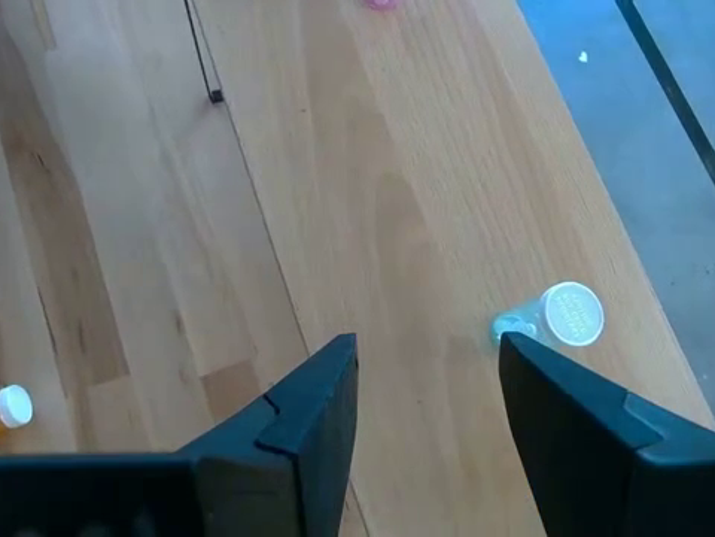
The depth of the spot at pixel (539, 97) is 28.5 cm.
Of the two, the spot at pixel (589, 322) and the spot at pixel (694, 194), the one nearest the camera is the spot at pixel (589, 322).
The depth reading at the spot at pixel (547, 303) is 18.8 cm.
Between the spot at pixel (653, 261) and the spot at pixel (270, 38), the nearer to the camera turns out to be the spot at pixel (270, 38).
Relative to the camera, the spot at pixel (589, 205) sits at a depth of 27.1 cm.
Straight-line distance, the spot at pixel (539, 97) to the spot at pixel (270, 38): 16.1 cm.
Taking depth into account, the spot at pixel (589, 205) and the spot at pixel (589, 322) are 11.0 cm apart.
